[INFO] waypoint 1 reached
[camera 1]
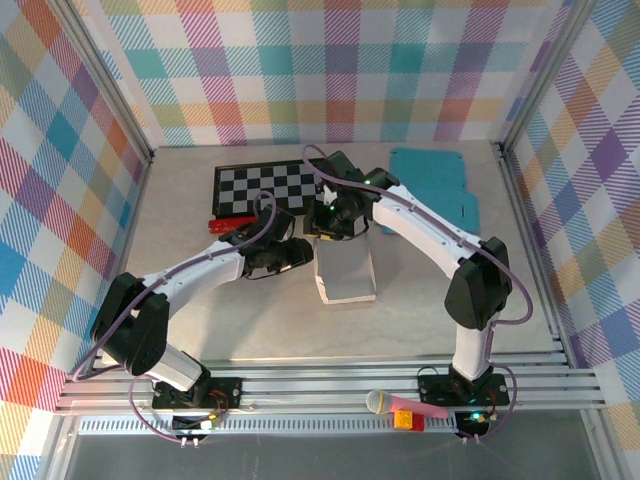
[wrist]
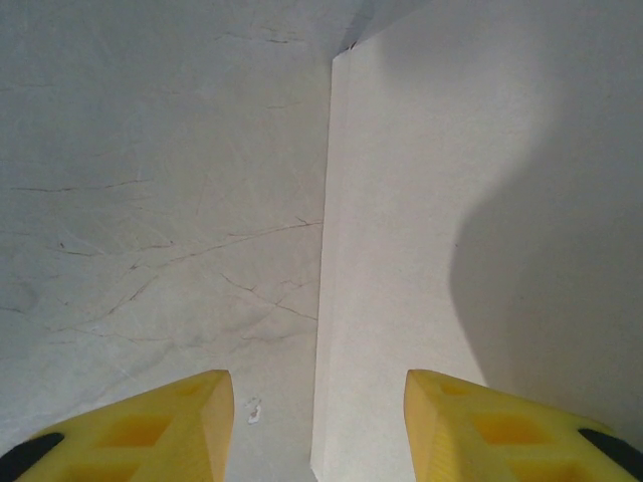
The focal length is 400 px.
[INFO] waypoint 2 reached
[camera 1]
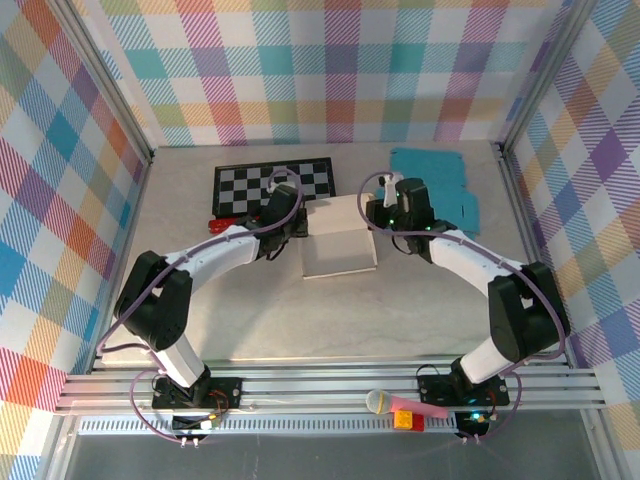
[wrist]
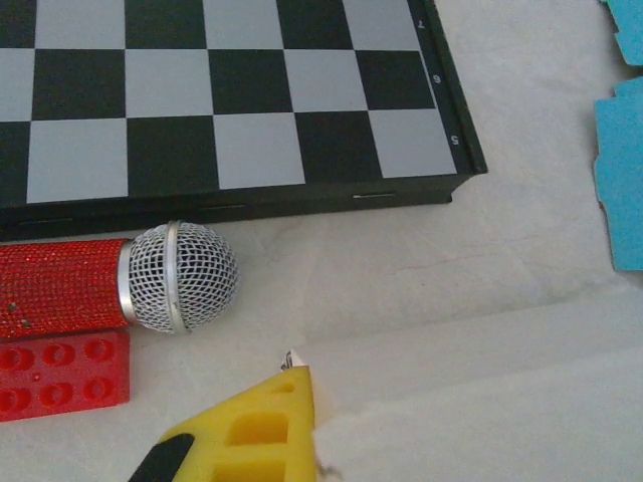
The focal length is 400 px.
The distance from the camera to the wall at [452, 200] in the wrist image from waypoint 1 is 0.096 m.
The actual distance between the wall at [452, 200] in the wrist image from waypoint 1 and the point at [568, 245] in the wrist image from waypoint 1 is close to 0.031 m.
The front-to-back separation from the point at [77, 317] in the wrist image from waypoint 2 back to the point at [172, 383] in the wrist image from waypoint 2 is 0.030 m.
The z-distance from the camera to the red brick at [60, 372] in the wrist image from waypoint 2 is 0.163 m.
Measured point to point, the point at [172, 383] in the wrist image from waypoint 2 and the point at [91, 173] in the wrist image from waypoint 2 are 0.103 m apart.
